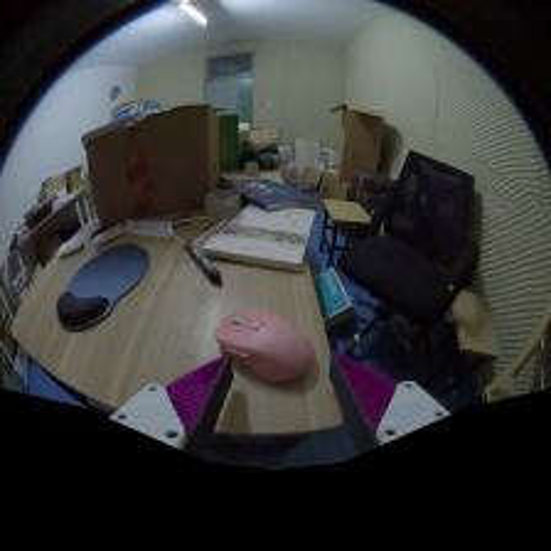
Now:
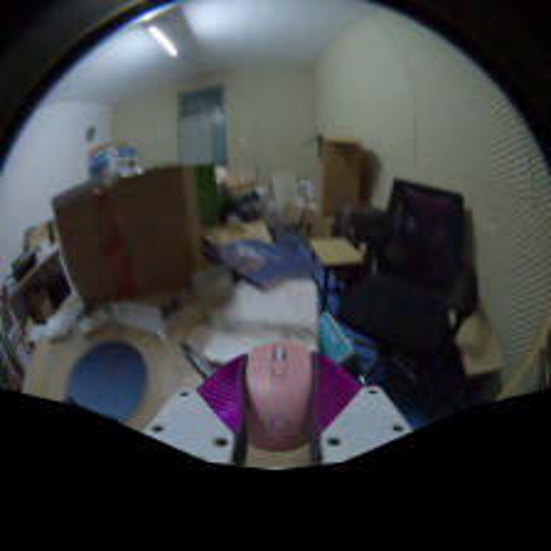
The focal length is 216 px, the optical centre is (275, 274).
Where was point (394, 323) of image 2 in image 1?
[393, 278]
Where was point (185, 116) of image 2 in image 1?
[213, 78]
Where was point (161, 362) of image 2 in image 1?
[164, 256]
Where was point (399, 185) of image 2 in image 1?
[413, 156]
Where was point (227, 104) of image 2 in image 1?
[256, 69]
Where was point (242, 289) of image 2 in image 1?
[248, 208]
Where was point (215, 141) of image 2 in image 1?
[241, 102]
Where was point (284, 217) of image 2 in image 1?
[302, 179]
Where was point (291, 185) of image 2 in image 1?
[313, 150]
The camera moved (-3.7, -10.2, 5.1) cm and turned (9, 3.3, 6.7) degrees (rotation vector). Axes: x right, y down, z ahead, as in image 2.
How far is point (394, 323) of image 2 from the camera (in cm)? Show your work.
Same point in image 1: (393, 278)
Lens distortion: too large to triangulate
Estimated depth ≈ 72.6 cm
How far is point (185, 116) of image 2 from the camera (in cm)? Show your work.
Same point in image 1: (213, 78)
Lens distortion: too large to triangulate
Estimated depth ≈ 270.6 cm
